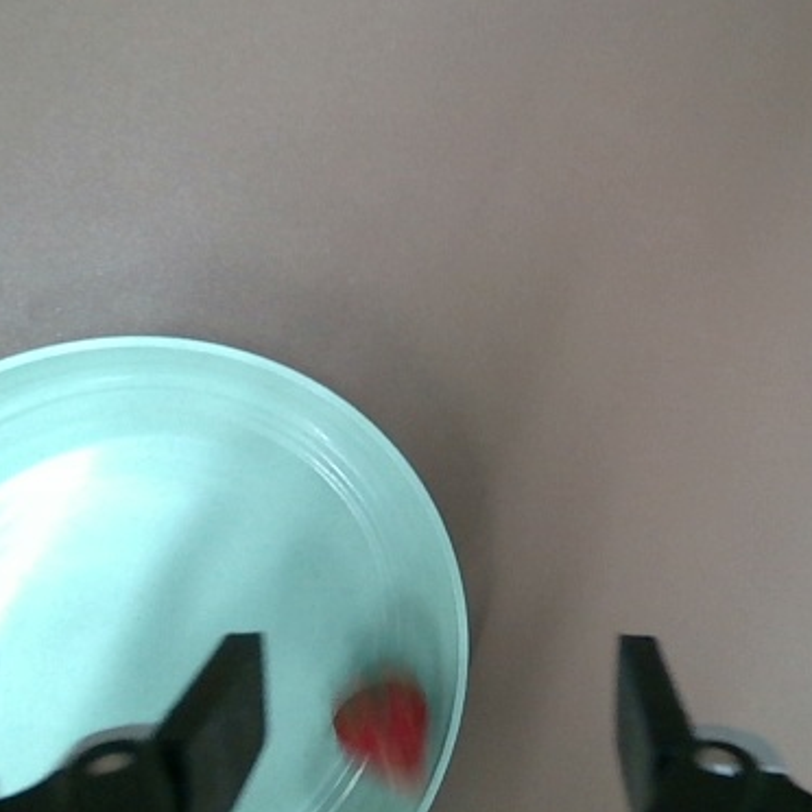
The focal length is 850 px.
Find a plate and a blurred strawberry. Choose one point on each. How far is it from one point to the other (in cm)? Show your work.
Plate: pixel (116, 474), depth: about 26.1 cm
Blurred strawberry: pixel (378, 723), depth: about 27.0 cm
Difference in the image plane: about 11.4 cm
Depth difference = 27.0 - 26.1 = 0.9 cm
Straight-line distance = sqrt(difference in the image plane^2 + depth difference^2) = sqrt(11.4^2 + 0.9^2) = 11.4 cm
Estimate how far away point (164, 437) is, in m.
0.265
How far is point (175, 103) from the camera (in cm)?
28.0
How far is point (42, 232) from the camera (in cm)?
26.4
